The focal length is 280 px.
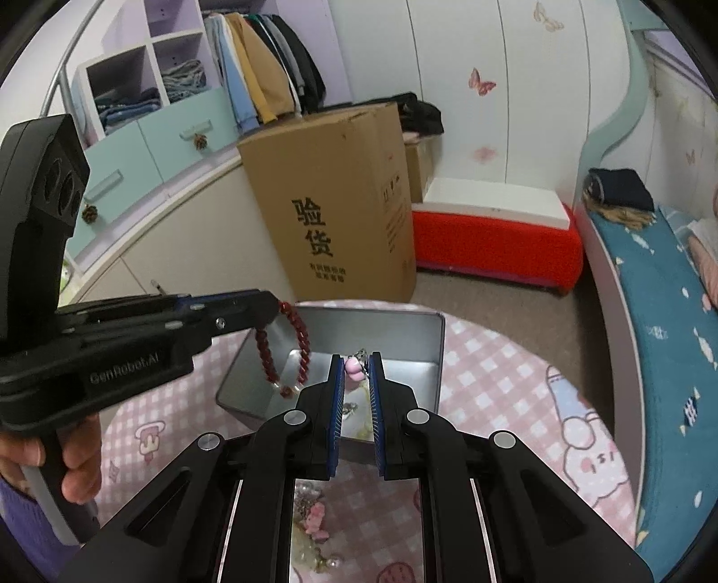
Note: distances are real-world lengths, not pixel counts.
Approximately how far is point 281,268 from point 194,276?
0.421m

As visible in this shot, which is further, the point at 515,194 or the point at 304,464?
the point at 515,194

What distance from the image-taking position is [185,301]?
13.0 centimetres

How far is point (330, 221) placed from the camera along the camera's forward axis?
2.737 feet

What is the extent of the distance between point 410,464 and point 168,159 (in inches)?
37.97

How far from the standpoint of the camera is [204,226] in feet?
2.460

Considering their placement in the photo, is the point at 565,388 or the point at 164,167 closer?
the point at 565,388

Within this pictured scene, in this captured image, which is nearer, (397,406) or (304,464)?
(304,464)

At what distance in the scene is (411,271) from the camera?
1189 mm

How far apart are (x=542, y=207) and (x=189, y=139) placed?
1.365m

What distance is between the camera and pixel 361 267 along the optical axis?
3.056ft

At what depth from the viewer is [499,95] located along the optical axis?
2.777 feet

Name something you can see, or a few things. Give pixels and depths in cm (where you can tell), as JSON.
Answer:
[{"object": "box", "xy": [413, 341], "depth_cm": 21.1}, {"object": "bracelet", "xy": [302, 342]}]

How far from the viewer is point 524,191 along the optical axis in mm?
1043

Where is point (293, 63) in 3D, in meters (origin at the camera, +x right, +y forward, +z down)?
(-0.260, 0.849, -1.004)

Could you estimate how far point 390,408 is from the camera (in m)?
0.084

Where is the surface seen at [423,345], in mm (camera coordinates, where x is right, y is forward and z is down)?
(55, 211, 36)

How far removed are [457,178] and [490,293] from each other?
1.957 ft
